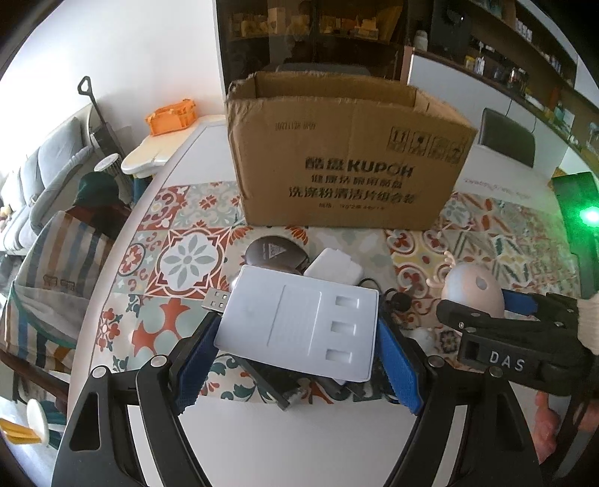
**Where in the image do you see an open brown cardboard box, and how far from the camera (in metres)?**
(345, 164), 0.19 meters

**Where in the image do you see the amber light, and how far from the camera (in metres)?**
I can't answer that: there isn't an amber light in the photo.

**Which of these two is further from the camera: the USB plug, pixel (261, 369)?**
Pixel (261, 369).

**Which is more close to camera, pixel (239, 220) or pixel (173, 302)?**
Pixel (173, 302).

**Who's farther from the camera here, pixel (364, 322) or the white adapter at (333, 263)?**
The white adapter at (333, 263).

